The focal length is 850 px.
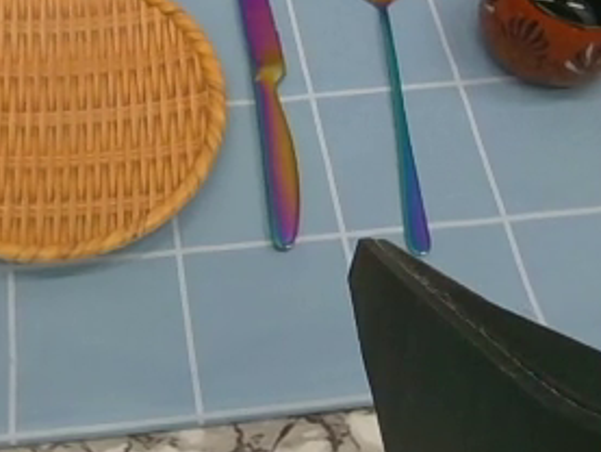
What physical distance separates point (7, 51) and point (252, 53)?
0.14 metres

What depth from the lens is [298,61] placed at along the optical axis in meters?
0.47

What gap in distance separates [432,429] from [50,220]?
0.31 metres

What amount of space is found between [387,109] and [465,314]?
0.36 meters

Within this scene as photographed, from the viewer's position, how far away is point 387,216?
440mm

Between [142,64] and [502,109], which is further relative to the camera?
[502,109]

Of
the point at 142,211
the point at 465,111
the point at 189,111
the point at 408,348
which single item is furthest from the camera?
the point at 465,111

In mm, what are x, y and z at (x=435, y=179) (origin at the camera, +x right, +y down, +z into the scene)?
(67, -25, 453)

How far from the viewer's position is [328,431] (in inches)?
15.39

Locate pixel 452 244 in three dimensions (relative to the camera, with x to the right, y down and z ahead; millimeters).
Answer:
(72, 8, 438)

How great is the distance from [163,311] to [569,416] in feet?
1.09

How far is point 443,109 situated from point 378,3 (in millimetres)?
76

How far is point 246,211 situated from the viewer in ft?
1.41

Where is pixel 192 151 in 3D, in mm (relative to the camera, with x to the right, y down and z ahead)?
(-54, -37, 420)

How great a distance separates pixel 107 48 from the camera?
445 millimetres

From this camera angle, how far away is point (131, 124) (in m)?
0.43

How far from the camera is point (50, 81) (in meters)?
0.43

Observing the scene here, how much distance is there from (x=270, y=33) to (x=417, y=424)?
1.240 ft

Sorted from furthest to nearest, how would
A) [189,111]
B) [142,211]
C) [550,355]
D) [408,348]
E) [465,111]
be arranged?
1. [465,111]
2. [189,111]
3. [142,211]
4. [408,348]
5. [550,355]

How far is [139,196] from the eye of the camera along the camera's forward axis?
407mm

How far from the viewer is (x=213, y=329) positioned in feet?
1.31

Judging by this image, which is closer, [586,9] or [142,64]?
[142,64]
